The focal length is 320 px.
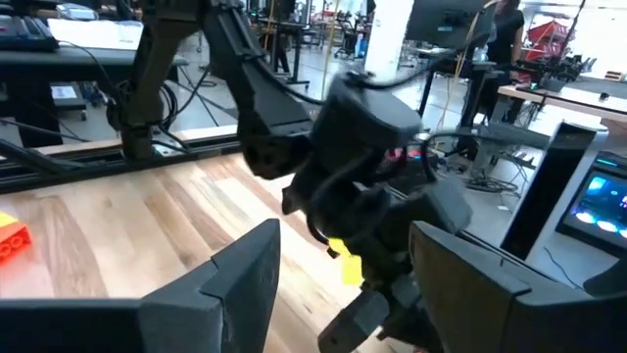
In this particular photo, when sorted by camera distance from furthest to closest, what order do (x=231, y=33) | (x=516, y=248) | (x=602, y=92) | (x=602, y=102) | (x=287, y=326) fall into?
1. (x=602, y=92)
2. (x=602, y=102)
3. (x=516, y=248)
4. (x=287, y=326)
5. (x=231, y=33)

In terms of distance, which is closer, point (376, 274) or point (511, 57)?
point (376, 274)

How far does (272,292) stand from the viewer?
0.310 feet

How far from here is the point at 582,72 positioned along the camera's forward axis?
2.93 meters

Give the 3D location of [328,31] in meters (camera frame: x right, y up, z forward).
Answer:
(0.168, 2.416, 5.232)

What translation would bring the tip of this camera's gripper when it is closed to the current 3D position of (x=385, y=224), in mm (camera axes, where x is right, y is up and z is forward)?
(41, -16, 135)

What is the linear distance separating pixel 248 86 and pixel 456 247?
0.28 metres

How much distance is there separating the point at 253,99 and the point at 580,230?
8.754 ft

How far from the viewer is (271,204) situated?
0.58 meters

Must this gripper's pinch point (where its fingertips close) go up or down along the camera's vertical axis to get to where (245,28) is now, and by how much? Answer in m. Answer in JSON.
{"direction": "up", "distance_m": 0.179}

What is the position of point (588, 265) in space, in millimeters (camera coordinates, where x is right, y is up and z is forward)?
(1652, -530, 1932)

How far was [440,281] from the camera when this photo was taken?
3.35 inches

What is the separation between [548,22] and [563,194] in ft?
9.96

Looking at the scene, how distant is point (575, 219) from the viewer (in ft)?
7.21

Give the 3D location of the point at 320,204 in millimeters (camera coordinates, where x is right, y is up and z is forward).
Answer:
(2, -22, 269)

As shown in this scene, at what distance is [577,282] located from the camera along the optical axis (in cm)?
177.8

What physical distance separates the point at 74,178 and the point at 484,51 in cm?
305.9

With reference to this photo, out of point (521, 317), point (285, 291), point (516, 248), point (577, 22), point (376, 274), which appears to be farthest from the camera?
point (577, 22)

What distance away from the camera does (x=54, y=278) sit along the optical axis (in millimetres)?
376

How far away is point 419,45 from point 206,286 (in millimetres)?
3518

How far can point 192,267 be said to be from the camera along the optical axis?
1.387 ft

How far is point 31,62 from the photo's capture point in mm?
757

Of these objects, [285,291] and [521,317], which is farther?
[285,291]

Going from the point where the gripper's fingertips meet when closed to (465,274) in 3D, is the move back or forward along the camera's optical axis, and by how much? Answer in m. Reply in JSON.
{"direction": "back", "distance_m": 0.036}

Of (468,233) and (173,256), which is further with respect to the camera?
(468,233)

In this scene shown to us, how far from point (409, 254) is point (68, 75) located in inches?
38.47

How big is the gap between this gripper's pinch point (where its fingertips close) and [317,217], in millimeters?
167
